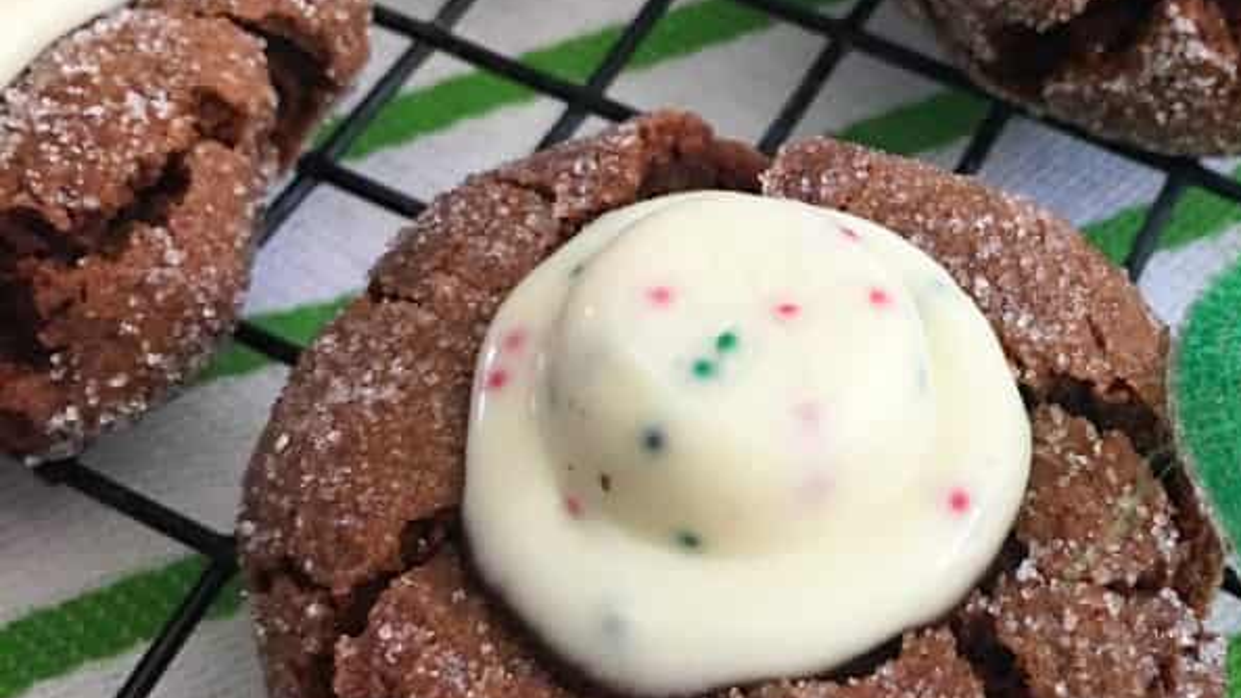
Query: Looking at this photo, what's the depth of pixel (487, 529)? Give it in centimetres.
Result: 17.1
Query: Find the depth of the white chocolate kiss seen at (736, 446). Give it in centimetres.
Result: 16.6
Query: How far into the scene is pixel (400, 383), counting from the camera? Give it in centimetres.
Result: 17.8
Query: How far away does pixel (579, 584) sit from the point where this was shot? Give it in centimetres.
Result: 16.7
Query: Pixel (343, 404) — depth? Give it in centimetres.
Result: 17.8
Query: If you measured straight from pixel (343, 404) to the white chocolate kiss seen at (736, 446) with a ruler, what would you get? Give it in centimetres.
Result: 2.5
